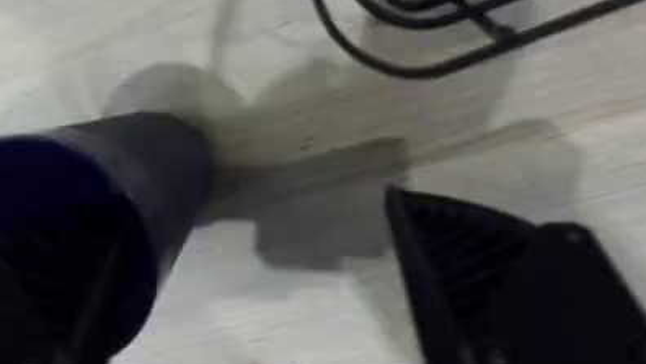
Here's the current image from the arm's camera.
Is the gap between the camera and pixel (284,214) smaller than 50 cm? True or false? True.
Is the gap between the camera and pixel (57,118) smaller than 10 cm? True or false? False.
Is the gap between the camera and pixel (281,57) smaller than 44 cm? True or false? True.
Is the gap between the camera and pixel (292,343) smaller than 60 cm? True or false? True.
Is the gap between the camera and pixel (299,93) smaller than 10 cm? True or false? False.
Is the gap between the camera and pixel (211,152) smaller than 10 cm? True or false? False.
